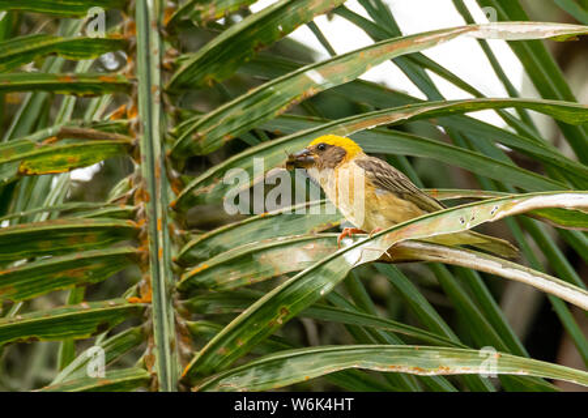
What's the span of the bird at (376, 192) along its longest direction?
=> 14.2 centimetres
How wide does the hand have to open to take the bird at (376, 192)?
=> 5.4 centimetres
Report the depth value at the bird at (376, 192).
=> 69.3 centimetres
